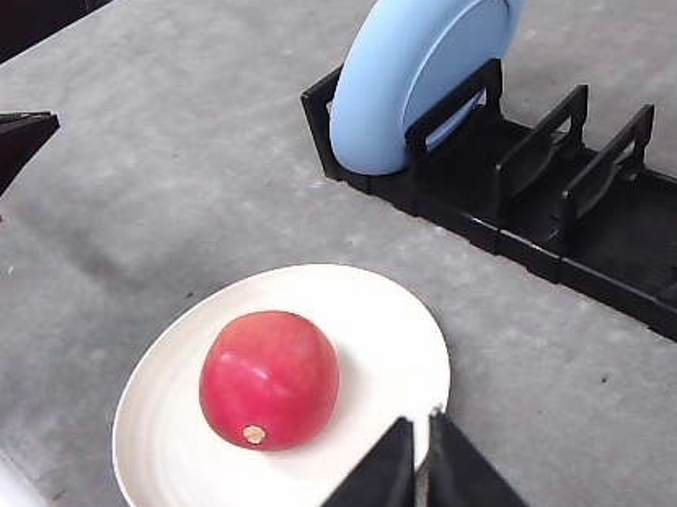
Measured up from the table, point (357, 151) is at seven centimetres.
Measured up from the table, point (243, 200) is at zero centimetres.
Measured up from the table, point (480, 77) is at seven centimetres.
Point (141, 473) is two centimetres above the table.
